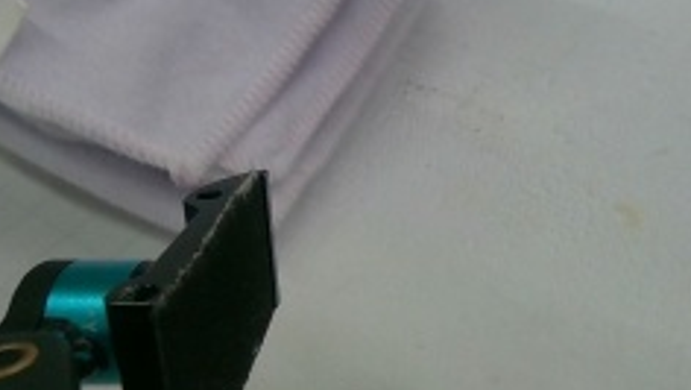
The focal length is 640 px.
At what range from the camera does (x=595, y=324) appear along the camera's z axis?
0.16m

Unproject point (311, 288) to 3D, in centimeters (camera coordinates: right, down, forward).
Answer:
(-0.9, 2.6, 18.3)

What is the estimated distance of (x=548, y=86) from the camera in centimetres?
23.3

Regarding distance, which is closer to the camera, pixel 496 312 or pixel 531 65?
pixel 496 312

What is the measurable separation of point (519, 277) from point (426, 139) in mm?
66

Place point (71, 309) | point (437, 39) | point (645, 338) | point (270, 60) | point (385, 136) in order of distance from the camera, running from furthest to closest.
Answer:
1. point (437, 39)
2. point (385, 136)
3. point (270, 60)
4. point (645, 338)
5. point (71, 309)

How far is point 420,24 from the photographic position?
273 mm

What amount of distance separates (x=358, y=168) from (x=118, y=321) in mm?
150

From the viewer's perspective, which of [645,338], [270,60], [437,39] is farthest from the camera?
[437,39]

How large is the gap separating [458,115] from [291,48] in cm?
6.6

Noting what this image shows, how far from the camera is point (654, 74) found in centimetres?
23.1

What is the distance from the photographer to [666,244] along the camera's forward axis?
0.577 feet

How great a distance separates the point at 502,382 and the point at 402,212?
0.06 m

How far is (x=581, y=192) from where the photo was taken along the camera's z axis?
0.19m

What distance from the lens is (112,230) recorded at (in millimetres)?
209

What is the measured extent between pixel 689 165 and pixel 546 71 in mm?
67

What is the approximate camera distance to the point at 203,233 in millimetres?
82

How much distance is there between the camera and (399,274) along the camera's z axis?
182 mm

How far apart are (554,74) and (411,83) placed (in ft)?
0.18

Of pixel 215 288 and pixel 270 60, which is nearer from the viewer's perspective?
pixel 215 288

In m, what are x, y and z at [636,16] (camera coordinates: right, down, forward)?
(0.126, -0.077, 0.260)

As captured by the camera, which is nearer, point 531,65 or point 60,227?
point 60,227

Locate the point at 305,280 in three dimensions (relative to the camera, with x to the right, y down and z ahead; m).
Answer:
(-0.011, 0.024, 0.185)
